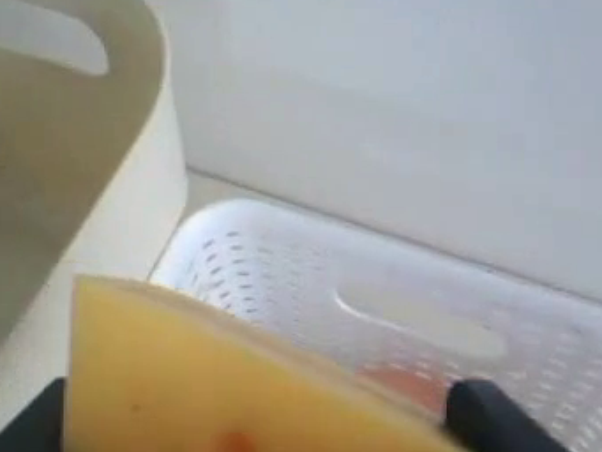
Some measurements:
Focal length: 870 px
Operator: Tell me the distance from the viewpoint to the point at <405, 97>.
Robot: 27.9 centimeters.
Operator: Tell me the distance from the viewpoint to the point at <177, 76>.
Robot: 32.0 centimeters.
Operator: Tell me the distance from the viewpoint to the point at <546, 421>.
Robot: 28.0 centimeters.
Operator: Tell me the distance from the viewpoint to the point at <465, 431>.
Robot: 10.6 centimeters.
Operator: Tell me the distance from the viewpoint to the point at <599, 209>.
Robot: 28.4 centimeters.
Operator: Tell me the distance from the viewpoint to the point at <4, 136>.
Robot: 33.8 centimeters.
